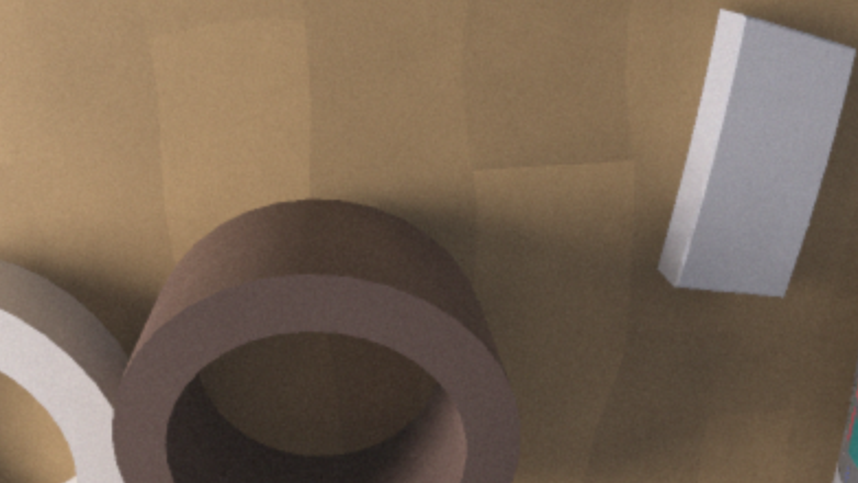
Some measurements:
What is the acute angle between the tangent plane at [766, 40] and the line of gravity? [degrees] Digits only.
90
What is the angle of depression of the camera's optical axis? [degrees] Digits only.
66
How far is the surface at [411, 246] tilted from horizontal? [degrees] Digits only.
90
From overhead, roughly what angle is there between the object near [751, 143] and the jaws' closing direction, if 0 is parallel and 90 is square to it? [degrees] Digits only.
83
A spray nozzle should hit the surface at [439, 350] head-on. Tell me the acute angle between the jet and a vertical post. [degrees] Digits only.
0
